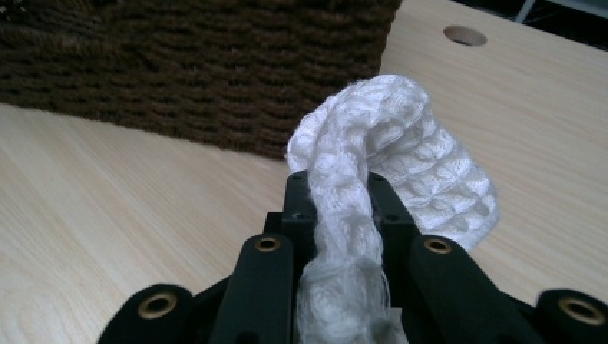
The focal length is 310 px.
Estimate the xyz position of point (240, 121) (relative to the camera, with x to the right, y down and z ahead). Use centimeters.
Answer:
(-4.1, -3.3, 20.4)

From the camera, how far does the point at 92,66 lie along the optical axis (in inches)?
7.84

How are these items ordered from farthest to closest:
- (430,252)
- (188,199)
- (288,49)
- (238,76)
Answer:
(188,199) > (238,76) > (288,49) > (430,252)

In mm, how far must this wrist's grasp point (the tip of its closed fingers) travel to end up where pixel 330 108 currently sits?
30

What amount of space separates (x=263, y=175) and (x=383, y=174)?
11.1 cm

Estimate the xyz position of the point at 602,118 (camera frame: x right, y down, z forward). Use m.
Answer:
(0.270, -0.048, 0.279)

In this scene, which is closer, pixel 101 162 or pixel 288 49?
pixel 288 49

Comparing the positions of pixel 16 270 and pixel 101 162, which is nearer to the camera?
pixel 16 270

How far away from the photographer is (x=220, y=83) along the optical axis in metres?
0.186

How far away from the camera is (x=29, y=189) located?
19.9 cm

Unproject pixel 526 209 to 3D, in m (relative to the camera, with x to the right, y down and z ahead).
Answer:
(0.151, 0.026, 0.209)

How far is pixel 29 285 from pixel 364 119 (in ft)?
0.626

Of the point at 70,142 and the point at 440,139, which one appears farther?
the point at 70,142

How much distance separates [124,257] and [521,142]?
0.298 metres

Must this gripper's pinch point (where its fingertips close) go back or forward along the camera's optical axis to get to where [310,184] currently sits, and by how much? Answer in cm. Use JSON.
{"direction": "back", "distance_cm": 2.4}

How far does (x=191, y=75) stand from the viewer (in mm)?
184

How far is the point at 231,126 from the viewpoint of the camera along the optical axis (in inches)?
8.34

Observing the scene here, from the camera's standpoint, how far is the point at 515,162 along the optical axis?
0.778 feet

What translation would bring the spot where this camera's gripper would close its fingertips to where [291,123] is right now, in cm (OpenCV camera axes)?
(-1.6, -3.7, 8.4)

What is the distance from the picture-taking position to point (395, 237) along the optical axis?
76 mm

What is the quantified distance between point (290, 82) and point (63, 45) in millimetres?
136

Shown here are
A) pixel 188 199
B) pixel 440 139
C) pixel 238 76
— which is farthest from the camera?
pixel 188 199

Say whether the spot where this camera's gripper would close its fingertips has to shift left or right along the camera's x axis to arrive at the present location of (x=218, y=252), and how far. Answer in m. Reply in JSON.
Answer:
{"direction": "left", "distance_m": 0.058}

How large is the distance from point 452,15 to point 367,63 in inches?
12.90

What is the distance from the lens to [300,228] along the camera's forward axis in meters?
0.077

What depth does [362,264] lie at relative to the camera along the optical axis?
0.068 meters
